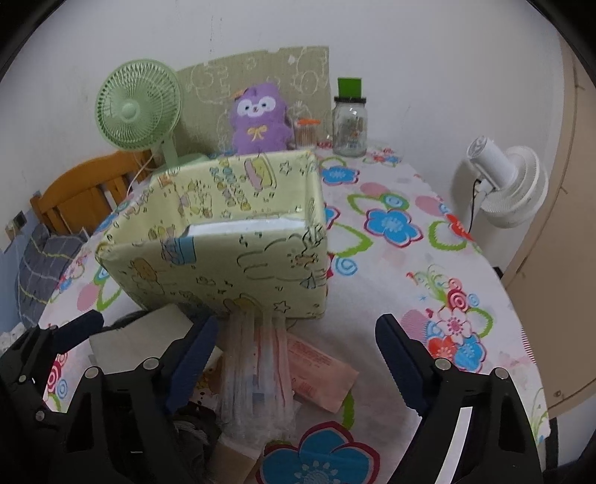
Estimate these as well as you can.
Report the depth value at the spot at pixel x=485, y=210. Use cm.
=> 50.1 cm
Report the depth value at the spot at pixel x=133, y=293. Use cm.
=> 17.3 cm
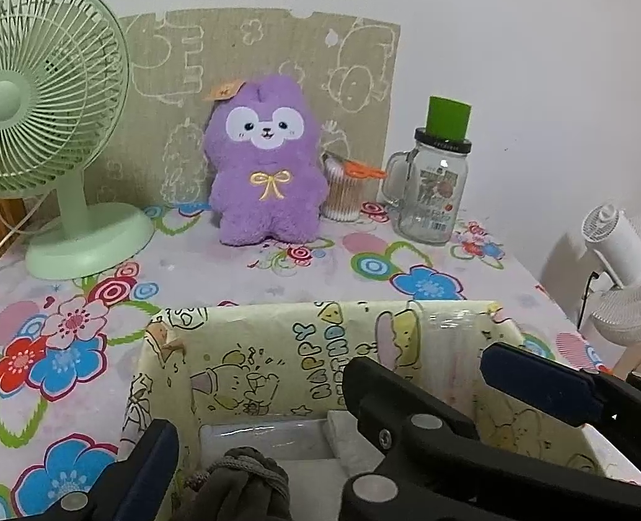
Report the depth value at the spot at pixel x=161, y=202. Use cm.
=> 52.8 cm
Report the depth value at the spot at pixel x=24, y=463. Use cm.
=> 17.0 cm
